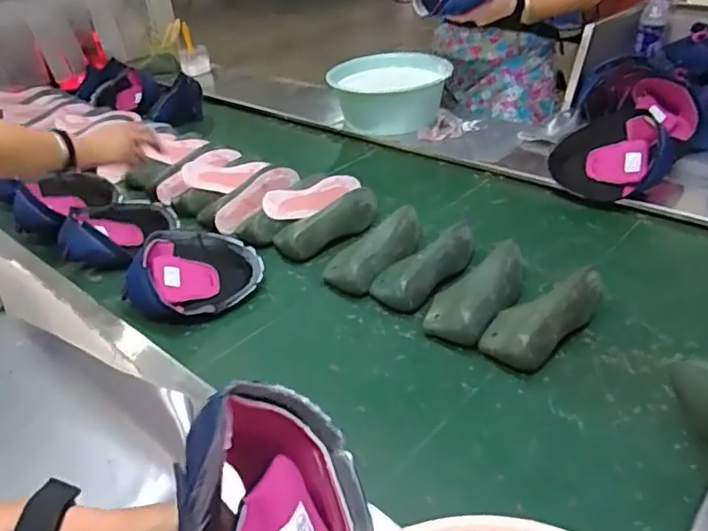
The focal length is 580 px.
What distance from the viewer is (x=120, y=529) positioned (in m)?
0.320

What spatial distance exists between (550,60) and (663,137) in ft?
1.930

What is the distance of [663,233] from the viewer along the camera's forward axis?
1052 mm

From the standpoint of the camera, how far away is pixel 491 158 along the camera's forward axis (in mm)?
1349

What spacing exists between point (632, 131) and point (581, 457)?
72.9cm

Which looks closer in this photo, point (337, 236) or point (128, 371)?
point (128, 371)

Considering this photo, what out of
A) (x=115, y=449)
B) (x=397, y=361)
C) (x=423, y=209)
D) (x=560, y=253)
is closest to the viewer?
(x=115, y=449)

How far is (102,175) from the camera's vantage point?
52.25 inches

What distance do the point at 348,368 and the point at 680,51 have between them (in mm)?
1115

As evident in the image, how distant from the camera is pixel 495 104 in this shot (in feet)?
5.144

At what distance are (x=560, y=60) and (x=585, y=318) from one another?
1.091 meters

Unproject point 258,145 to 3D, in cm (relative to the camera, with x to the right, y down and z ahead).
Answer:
(-25.8, -32.2, 156.1)

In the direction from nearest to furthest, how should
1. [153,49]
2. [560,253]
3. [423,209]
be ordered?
[560,253], [423,209], [153,49]

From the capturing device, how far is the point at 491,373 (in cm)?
79.8

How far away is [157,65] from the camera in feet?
7.158

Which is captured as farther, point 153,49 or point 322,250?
point 153,49

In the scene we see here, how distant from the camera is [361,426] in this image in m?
0.715

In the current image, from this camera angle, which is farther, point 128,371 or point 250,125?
point 250,125

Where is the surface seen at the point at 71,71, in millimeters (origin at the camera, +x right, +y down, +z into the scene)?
(-1003, -686, 2029)

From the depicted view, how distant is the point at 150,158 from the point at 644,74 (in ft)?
3.583

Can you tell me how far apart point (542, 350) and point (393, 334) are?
0.697 ft

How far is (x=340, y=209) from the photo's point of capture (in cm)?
106.9

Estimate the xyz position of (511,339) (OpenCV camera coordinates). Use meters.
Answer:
(0.209, 0.098, 0.787)
